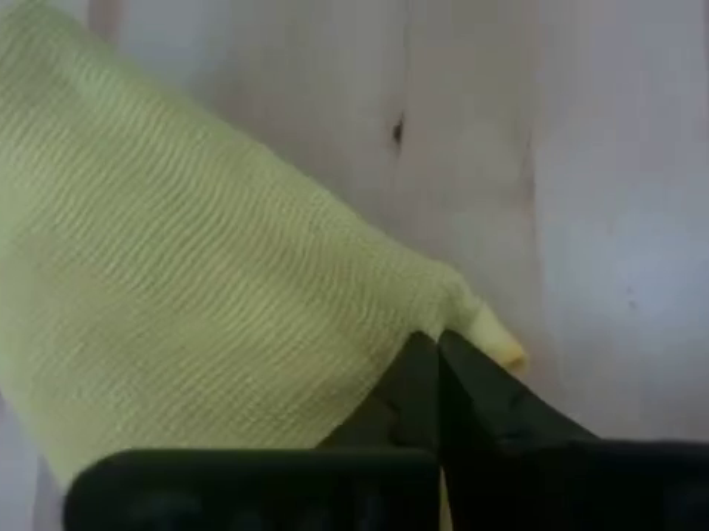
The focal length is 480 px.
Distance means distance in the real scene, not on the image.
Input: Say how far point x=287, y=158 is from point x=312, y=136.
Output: 0.009 m
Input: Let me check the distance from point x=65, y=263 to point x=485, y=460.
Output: 0.096 m
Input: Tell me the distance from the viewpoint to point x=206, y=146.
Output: 0.109 m
